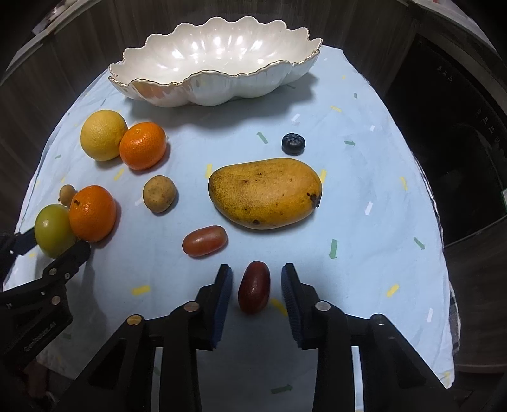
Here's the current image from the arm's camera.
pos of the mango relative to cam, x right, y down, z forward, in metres (0.006, -0.015, 0.114)
